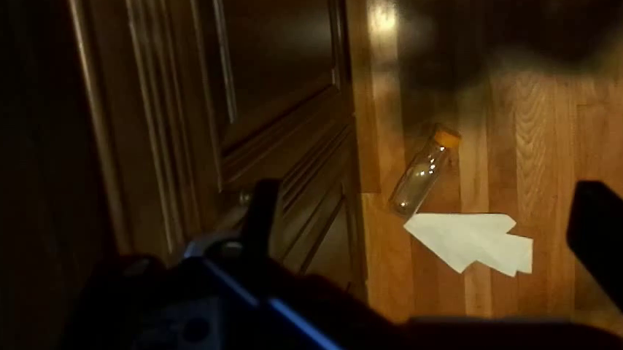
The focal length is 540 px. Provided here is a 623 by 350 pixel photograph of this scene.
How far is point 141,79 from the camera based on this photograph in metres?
0.311

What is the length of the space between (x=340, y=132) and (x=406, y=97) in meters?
0.217

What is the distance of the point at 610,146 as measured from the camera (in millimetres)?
948

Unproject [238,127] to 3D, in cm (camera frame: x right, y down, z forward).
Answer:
(-6.2, -4.0, 45.6)

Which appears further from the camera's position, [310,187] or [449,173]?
[449,173]

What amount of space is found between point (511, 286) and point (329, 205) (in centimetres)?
50.5

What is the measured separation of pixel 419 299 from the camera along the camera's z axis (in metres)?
1.133

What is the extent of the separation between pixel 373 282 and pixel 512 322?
1.076m

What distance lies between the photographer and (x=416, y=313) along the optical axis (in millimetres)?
1146

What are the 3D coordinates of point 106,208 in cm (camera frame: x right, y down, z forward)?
(-10.7, 1.7, 28.3)

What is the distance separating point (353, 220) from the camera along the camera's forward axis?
93.2 cm

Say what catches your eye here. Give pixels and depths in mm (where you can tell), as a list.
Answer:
- clear bottle [422, 177]
- floor [551, 162]: 981 mm

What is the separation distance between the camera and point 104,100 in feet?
0.914

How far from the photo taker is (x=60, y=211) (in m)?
0.268

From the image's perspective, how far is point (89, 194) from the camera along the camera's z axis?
0.276 metres

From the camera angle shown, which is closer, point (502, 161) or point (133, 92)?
point (133, 92)

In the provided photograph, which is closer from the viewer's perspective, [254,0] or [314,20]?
[254,0]

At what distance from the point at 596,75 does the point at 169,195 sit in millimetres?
846
